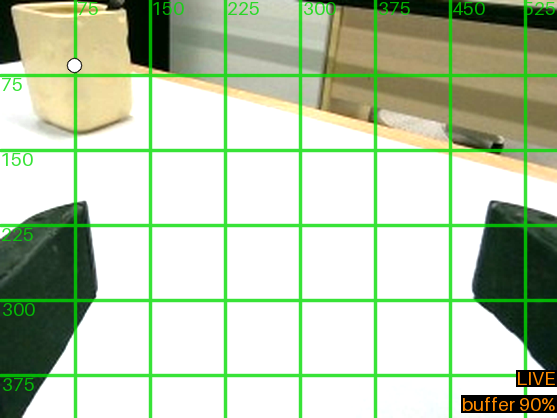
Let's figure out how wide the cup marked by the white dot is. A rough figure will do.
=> around 100 millimetres
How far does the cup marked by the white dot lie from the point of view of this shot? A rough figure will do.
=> around 364 millimetres
